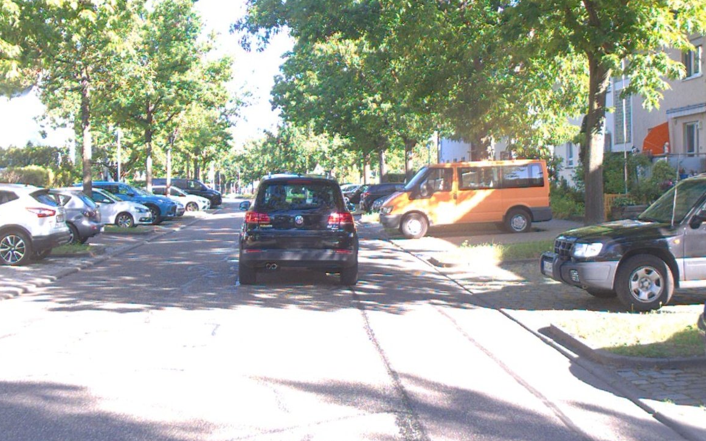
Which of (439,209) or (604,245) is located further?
(439,209)

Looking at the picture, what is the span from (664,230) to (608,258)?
29.3 inches

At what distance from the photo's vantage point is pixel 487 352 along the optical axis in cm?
901

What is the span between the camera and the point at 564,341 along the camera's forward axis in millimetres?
9627

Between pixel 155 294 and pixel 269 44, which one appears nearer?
pixel 155 294

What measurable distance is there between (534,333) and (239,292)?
470cm

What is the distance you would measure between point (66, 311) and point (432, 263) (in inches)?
324

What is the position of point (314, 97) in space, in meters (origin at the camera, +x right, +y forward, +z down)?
(-2.11, 53.26, -6.38)

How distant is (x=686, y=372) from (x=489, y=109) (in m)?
21.4

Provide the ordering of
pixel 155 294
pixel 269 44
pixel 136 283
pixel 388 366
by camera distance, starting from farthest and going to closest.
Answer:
1. pixel 269 44
2. pixel 136 283
3. pixel 155 294
4. pixel 388 366

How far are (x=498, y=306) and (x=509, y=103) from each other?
655 inches

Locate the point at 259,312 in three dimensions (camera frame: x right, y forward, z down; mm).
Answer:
(-1084, 11444, 1025)

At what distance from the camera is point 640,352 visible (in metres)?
8.57

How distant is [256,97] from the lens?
78.0m

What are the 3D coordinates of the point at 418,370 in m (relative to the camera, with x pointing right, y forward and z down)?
(0.54, 8.20, 1.18)

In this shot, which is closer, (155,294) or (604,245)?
(604,245)

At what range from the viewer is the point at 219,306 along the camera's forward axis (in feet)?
39.2

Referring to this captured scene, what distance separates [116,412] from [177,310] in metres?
5.39

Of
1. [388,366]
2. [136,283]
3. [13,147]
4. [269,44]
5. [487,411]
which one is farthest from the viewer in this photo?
[13,147]

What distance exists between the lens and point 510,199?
2761 cm

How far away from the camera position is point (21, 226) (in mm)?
20205

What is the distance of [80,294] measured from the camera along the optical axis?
14.4 metres

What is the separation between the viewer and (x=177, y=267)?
18003 mm
